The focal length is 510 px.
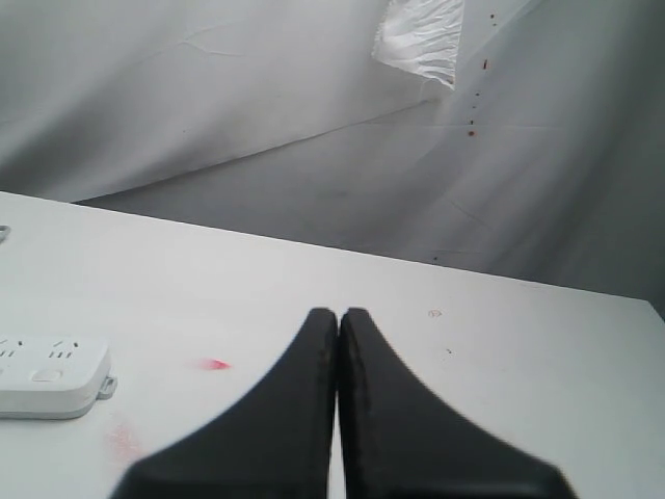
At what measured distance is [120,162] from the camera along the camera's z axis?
102.1cm

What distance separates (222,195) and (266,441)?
100.3cm

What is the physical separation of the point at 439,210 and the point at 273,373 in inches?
37.49

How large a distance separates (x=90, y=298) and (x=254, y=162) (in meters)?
0.516

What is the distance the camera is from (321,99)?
94.3 cm

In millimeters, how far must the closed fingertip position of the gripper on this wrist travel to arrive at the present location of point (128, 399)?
351

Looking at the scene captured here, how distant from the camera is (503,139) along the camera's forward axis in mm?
939

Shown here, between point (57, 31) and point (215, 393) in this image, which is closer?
point (215, 393)

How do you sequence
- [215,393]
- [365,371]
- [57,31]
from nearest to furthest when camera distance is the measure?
[365,371] < [215,393] < [57,31]

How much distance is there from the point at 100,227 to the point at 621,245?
0.908 meters

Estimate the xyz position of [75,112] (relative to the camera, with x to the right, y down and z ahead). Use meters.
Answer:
(-0.483, -0.216, 0.975)

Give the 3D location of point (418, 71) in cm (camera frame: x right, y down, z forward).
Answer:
(13.9, -25.0, 82.4)

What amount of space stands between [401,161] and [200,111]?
392mm

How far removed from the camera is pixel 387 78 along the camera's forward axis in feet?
3.009

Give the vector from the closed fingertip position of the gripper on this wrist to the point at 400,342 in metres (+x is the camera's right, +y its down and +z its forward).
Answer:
(0.071, 0.087, 0.416)

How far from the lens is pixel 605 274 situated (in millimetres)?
1005

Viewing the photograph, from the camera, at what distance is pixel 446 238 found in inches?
40.63

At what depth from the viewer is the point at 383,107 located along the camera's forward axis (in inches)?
36.95

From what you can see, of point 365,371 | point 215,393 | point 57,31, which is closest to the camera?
point 365,371

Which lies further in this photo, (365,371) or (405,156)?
(405,156)

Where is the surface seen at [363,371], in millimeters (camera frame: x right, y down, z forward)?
(5, 24, 86)

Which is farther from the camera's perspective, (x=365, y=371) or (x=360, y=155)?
(x=360, y=155)

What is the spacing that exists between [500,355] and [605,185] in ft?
1.842

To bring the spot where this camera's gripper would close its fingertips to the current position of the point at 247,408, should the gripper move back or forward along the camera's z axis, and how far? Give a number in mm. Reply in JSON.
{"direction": "back", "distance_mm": 46}

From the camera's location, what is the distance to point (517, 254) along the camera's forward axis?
102.4 centimetres

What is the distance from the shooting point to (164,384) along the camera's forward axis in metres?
0.434

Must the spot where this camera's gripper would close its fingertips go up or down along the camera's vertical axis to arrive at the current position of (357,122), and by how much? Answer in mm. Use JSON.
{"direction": "up", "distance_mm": 229}
